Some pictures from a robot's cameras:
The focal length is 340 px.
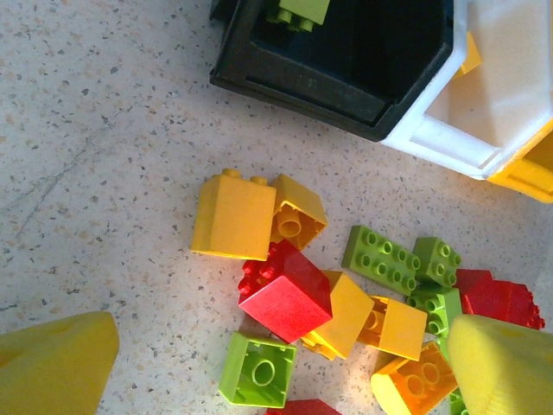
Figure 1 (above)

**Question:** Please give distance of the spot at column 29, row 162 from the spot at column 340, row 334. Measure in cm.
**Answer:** 17.8 centimeters

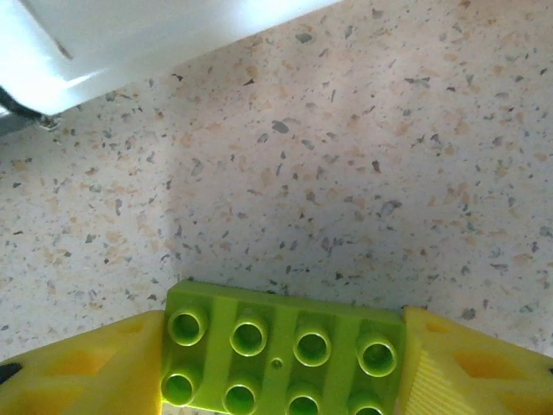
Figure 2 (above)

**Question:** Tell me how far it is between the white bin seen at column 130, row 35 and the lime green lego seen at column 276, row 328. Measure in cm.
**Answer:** 7.3 centimeters

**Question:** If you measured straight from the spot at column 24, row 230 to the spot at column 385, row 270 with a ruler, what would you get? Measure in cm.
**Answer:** 11.1 centimeters

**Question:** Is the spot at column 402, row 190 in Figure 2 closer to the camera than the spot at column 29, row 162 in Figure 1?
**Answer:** yep

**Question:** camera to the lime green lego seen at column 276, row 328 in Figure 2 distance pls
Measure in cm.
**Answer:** 8.6 centimeters

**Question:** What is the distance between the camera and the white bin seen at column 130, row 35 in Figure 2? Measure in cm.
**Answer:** 6.2 centimeters

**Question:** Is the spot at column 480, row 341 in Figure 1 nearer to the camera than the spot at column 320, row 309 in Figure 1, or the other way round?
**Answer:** the spot at column 480, row 341 in Figure 1

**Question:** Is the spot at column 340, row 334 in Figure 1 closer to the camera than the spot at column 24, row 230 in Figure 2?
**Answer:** nope

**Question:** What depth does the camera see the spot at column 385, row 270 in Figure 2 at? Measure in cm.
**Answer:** 9.5 centimeters

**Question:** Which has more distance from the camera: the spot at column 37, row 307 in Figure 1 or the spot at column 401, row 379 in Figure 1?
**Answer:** the spot at column 401, row 379 in Figure 1

